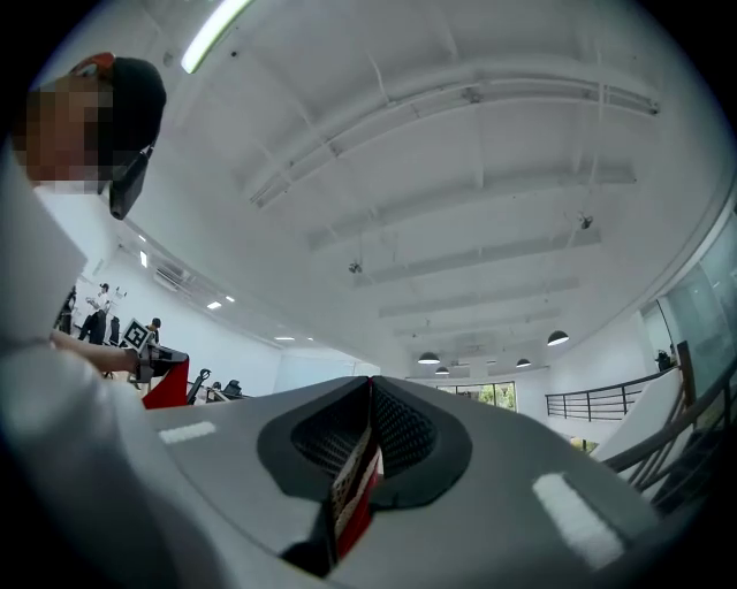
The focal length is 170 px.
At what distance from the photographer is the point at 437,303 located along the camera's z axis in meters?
4.321

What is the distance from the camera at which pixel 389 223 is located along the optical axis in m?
2.326

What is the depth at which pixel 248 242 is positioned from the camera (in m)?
2.061

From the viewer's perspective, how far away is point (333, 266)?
3.500m

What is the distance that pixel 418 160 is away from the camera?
65.70 inches

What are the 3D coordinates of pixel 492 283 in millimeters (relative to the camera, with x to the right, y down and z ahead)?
(2711, -183, 3447)

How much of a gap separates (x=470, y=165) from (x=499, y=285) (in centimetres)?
290.6

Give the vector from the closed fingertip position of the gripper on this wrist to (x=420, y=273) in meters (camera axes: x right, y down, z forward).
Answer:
(0.963, -0.412, 3.172)

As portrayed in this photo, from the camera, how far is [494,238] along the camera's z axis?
2.504 m

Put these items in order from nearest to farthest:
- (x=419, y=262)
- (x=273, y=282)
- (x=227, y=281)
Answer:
(x=227, y=281) < (x=273, y=282) < (x=419, y=262)

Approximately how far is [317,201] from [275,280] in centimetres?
132.1

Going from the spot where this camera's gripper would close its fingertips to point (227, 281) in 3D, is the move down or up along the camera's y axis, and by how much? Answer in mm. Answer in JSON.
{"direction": "up", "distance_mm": 184}

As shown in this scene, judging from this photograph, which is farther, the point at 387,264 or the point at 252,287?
the point at 387,264

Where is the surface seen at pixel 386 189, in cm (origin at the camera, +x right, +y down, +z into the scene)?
(19.2, -132.5, 205.0)

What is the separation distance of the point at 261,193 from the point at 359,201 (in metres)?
1.325

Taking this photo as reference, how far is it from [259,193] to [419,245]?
8.427 ft

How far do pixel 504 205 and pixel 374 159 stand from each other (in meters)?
1.889

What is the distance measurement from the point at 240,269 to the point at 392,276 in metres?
2.667

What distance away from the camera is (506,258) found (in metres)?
2.600

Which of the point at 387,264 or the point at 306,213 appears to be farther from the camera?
the point at 387,264

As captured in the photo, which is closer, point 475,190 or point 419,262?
point 475,190

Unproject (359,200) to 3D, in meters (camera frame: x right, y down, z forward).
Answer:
(-0.159, -1.253, 2.227)

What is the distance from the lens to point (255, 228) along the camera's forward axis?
2.142m

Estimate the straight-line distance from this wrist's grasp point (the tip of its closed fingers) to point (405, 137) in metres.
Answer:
2.178

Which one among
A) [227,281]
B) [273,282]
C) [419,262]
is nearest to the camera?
[227,281]

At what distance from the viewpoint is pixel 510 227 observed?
2.241 m

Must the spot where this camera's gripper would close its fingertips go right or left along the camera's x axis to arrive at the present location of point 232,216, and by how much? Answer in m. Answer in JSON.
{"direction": "left", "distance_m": 1.823}
